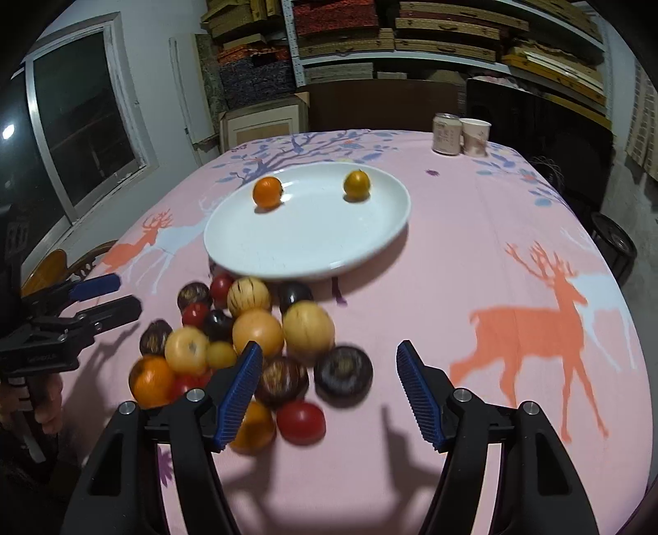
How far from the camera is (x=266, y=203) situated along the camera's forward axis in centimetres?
34.1

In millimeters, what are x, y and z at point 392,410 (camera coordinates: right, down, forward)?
(43, 90, 156)

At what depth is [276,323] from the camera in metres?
0.195

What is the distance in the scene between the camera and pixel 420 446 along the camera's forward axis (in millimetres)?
133

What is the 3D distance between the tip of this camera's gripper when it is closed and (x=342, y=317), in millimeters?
90

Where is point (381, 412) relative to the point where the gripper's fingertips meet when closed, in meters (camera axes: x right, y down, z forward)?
(0.034, 0.055, 0.027)

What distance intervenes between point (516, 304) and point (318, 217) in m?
0.253

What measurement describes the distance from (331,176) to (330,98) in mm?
1152

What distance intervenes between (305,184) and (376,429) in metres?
0.355

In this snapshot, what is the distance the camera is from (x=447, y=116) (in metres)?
0.420

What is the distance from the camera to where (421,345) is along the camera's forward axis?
0.618 ft

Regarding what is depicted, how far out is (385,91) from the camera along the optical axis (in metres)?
1.048

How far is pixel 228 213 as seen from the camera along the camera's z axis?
333 mm

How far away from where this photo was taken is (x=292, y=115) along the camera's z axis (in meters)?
1.228

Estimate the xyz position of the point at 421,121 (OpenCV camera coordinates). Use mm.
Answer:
(480, -845, 1090)

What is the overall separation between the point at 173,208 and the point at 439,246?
47.6cm

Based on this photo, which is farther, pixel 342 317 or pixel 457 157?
pixel 457 157

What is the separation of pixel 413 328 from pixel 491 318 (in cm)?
7.6

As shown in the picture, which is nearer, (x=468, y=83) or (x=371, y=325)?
(x=371, y=325)

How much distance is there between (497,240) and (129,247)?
1.901 feet

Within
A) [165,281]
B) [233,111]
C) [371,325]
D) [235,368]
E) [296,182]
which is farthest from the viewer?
[233,111]

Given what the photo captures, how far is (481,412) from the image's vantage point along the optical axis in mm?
63

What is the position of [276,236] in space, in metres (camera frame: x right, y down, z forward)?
(-0.067, -0.054, 0.303)

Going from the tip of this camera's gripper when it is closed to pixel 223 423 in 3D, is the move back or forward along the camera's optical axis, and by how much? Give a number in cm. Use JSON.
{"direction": "back", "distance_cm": 6.4}

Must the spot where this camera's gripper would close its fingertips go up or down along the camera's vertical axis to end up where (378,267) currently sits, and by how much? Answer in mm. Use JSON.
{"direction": "up", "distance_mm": 50}

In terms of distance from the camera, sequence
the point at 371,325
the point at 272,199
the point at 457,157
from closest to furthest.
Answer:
1. the point at 371,325
2. the point at 272,199
3. the point at 457,157

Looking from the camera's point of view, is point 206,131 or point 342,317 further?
point 206,131
